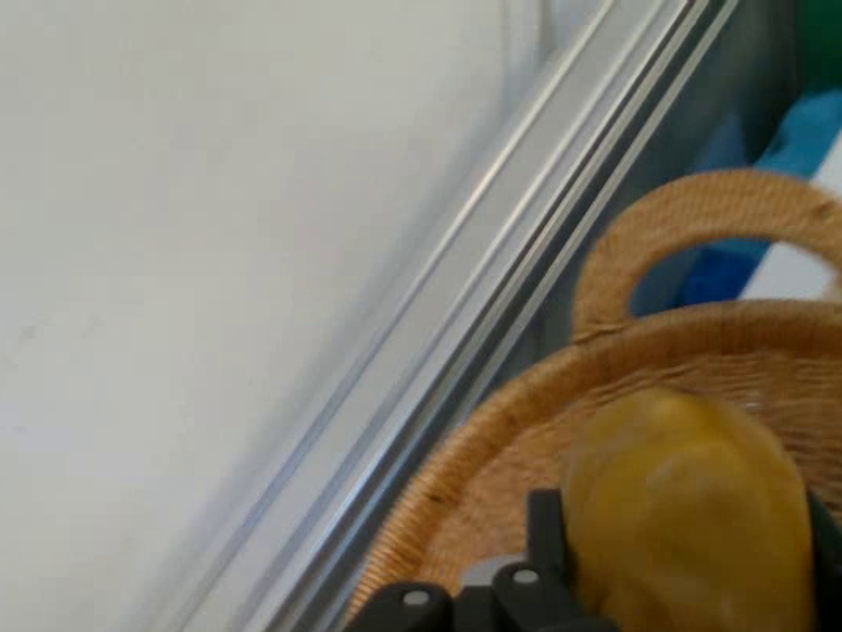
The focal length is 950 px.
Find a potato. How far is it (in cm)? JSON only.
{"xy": [692, 541], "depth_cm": 14.5}
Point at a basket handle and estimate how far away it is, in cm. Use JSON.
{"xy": [737, 210], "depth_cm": 30.0}
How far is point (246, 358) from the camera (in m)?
0.490
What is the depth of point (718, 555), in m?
0.144
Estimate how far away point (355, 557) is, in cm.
48.7
